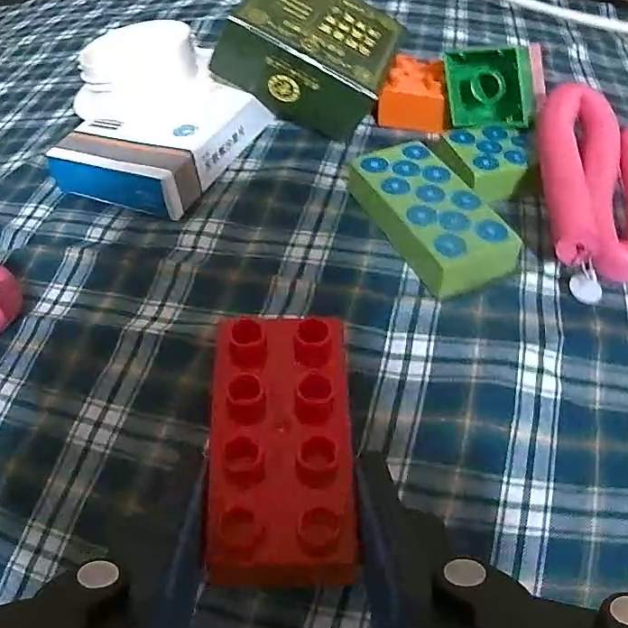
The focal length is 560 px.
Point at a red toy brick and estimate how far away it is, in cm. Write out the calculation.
Position in the image: (280, 456)
Endpoints: (209, 452), (350, 452)
Size in the image = 350 - 209 = 141 px
Real size ≈ 2.9 cm
Depth = focal length · real size / size in the image = 560 · 2.9 / 141 = 11.5 cm
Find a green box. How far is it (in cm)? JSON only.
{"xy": [309, 49], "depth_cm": 19.2}
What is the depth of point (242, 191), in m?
0.203
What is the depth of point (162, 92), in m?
0.213
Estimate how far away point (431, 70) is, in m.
0.219
